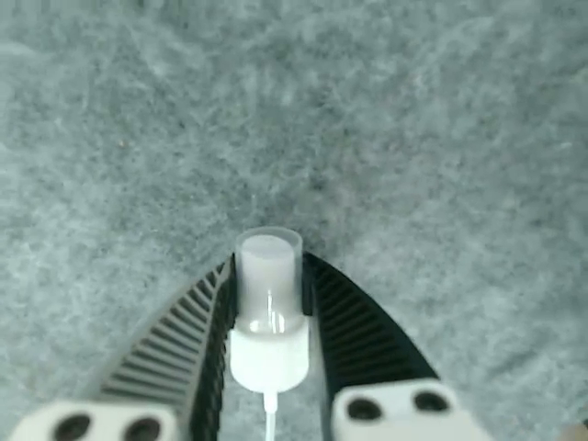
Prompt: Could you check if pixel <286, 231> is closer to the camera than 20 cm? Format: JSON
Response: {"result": true}

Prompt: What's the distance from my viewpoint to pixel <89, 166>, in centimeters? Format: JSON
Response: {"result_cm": 11.2}

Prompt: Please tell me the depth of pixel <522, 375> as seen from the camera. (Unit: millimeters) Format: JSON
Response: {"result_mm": 134}

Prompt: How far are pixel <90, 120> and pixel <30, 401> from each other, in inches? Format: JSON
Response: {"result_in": 4.2}

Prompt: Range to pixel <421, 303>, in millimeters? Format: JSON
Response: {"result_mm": 125}

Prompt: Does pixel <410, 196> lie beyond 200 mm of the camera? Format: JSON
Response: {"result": false}

